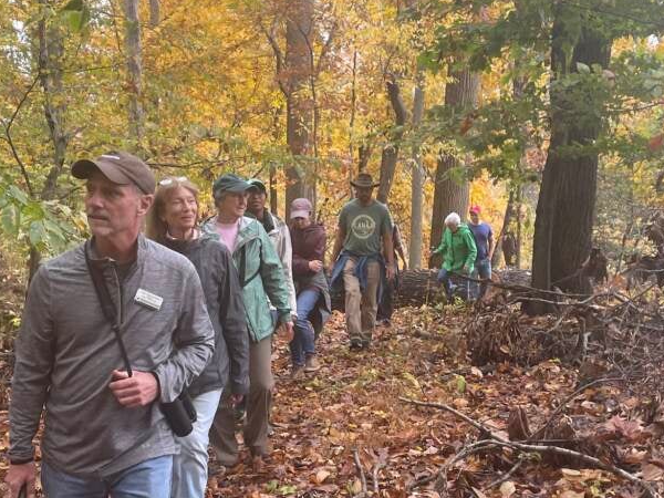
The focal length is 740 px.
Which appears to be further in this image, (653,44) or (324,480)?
(653,44)

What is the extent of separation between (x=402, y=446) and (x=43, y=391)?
11.1ft

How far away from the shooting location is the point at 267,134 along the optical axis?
20.9 m

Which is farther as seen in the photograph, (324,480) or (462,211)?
(462,211)

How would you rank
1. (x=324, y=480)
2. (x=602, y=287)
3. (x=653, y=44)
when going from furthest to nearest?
1. (x=653, y=44)
2. (x=602, y=287)
3. (x=324, y=480)

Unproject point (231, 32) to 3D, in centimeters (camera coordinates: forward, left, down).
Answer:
(1898, 256, -551)

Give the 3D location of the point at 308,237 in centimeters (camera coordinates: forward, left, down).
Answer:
(907, 29, -14)

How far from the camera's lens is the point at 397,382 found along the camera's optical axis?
7.69 meters

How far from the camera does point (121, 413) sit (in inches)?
115

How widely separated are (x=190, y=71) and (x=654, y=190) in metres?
6.70

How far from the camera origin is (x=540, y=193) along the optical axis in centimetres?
910

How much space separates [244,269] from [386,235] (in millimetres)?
4371

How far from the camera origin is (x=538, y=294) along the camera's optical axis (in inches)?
350

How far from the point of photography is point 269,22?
17.2 metres

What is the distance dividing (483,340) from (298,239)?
2.55 m

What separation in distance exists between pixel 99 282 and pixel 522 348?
5.86 meters

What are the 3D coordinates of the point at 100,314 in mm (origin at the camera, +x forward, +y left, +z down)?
(2924, 925, 263)

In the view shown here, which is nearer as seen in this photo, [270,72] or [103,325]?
[103,325]

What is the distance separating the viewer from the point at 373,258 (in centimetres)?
985

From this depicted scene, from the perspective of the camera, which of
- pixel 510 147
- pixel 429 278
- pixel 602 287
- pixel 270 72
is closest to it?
pixel 602 287

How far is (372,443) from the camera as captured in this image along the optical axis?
19.1ft

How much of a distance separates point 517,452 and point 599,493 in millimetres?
781

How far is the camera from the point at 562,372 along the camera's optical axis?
7.29 metres
